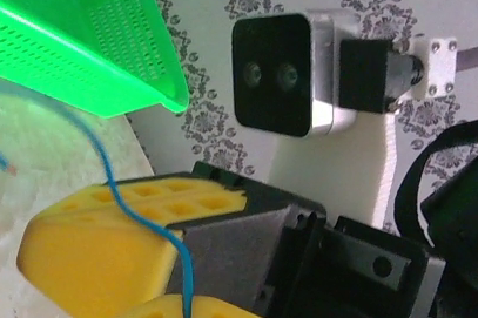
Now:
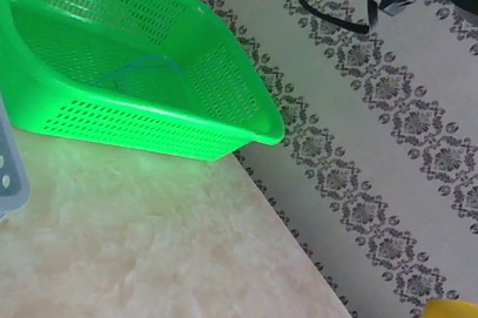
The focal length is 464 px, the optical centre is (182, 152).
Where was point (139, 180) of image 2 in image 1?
[25, 124]
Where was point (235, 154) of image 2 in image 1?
[127, 116]
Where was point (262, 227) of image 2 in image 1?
hidden
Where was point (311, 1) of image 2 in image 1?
out of view
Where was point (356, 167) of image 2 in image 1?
[244, 150]
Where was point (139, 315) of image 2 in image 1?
[11, 287]
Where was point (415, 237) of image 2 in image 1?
hidden
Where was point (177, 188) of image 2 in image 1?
[66, 141]
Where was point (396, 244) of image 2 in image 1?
hidden
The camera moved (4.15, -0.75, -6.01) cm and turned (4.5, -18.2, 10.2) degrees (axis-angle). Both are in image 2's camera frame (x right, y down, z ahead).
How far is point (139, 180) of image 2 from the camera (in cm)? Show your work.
Match in image 1: (25, 124)
Lens distortion: small
With the camera's turn undone = (25, 124) rotated by (-4.5, 18.2, -10.2) degrees = (178, 175)
Shift in x = 178 − 139 = 39 px
Pixels from centre = 178 − 182 = -4 px
Depth = (focal length × move right − pixels from centre × move ahead) / shift = (464 × 4.15 − (-4) × (-6.01)) / 39 = (1925.6 − 24.04) / 39 = 1901.56 / 39 = 48.8 cm
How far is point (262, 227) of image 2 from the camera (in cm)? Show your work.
Match in image 1: hidden, so can't triangulate
Depth by eye ≈ 59.6 cm
